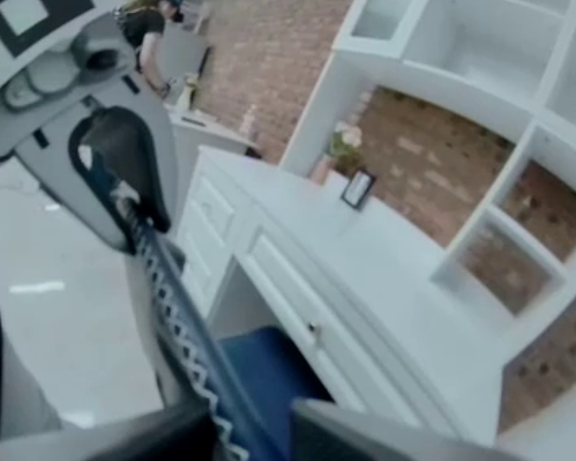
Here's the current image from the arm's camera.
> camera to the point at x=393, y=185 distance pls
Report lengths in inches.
Approximately 39.2 inches
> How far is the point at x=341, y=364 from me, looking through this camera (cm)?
Approximately 36.0 centimetres
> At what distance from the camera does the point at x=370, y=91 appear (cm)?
Approximately 107.6 centimetres
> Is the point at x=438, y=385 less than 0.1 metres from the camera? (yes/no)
No
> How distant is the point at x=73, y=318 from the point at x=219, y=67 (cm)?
Approximately 237.2 centimetres
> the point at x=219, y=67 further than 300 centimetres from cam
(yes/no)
No
